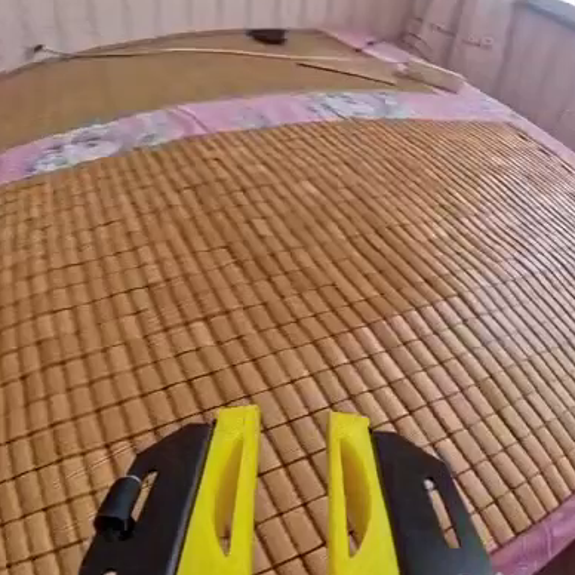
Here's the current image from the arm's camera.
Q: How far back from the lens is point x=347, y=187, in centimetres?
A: Approx. 72.5 cm
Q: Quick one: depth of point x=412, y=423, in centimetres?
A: Approx. 40.2 cm
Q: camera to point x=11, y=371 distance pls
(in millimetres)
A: Approx. 408 mm
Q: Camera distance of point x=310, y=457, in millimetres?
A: Approx. 363 mm
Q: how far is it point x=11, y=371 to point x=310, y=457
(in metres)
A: Approx. 0.347 m
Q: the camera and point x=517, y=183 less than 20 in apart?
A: No
